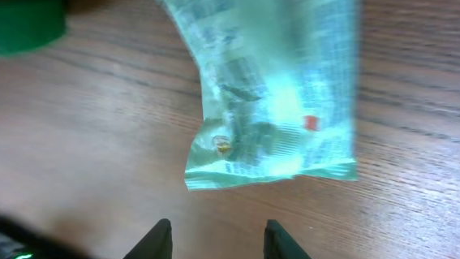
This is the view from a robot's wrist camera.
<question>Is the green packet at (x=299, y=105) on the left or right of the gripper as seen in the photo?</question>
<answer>Right</answer>
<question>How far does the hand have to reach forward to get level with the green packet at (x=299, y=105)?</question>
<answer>Approx. 3.7cm</answer>
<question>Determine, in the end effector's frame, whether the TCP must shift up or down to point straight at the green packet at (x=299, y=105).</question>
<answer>Up</answer>
